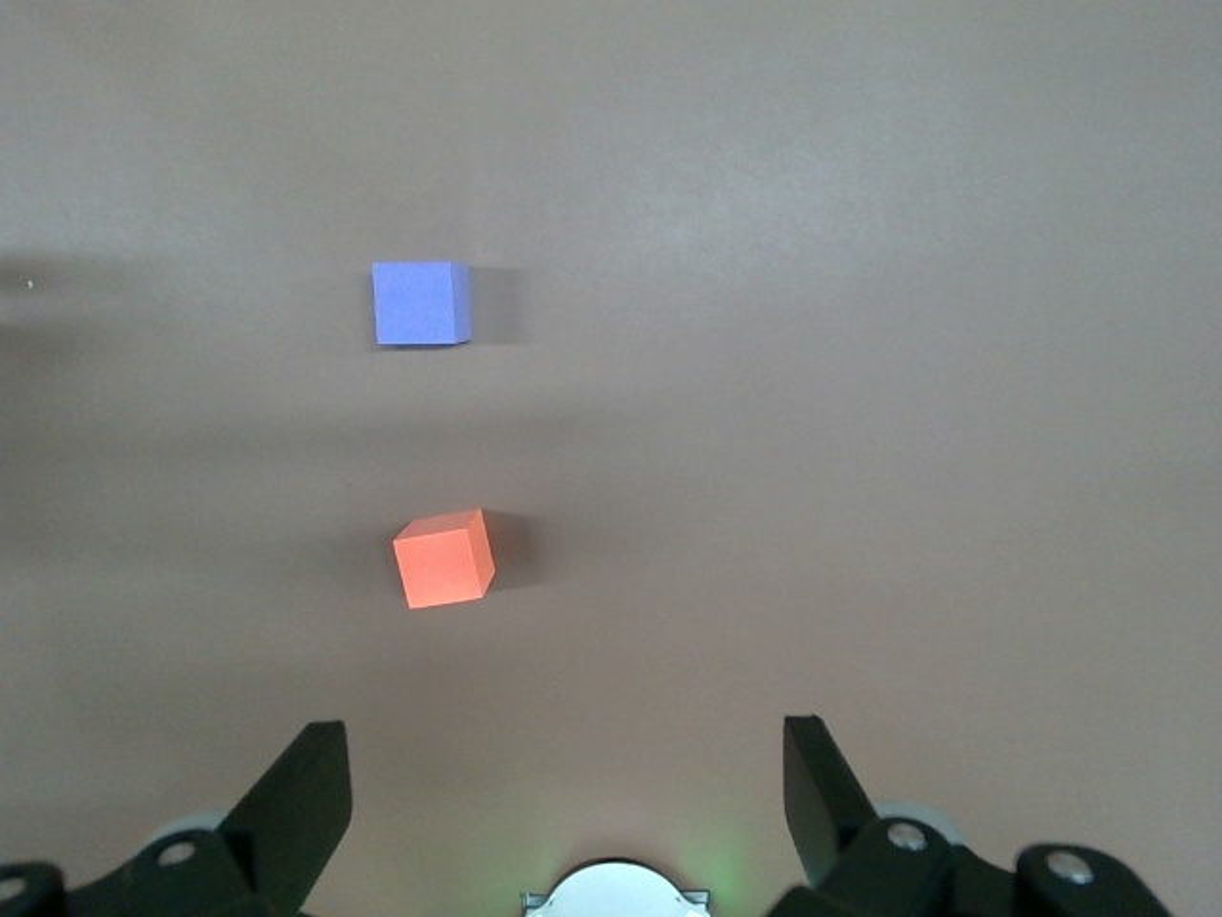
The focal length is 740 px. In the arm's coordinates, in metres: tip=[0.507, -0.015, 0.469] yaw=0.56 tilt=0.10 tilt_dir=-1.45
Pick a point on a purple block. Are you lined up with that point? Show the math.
Purple block: pixel (419, 302)
Where the gripper would land: (620, 418)
Error right in the picture: about -0.147 m
Error up in the picture: about 0.098 m
Picture right, in the arm's axes = (cos(yaw), sin(yaw)) = (cos(0.56), sin(0.56)) = (0.847, 0.531)
Picture up, in the arm's axes = (-sin(yaw), cos(yaw)) = (-0.531, 0.847)
Move = error right * picture right + error up * picture up = -0.147 * (0.847, 0.531) + 0.098 * (-0.531, 0.847) = (-0.177, 0.005) m
New position = tip + move = (0.507, -0.015) + (-0.177, 0.005) = (0.330, -0.010) m
Distance to move = sqrt((-0.177)^2 + 0.005^2) = 0.177 m
Lined up (within 0.02 m)? 0.177 >= 0.02, so no
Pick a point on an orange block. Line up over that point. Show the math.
Orange block: pixel (445, 560)
Where the gripper would land: (620, 418)
Error right in the picture: about -0.140 m
Error up in the picture: about -0.105 m
Picture right, in the arm's axes = (cos(yaw), sin(yaw)) = (cos(0.56), sin(0.56)) = (0.847, 0.531)
Picture up, in the arm's axes = (-sin(yaw), cos(yaw)) = (-0.531, 0.847)
Move = error right * picture right + error up * picture up = -0.140 * (0.847, 0.531) + (-0.105) * (-0.531, 0.847) = (-0.063, -0.163) m
New position = tip + move = (0.507, -0.015) + (-0.063, -0.163) = (0.444, -0.178) m
Distance to move = sqrt((-0.063)^2 + (-0.163)^2) = 0.175 m
Lined up before the move (within 0.02 m)? 0.175 >= 0.02, so no
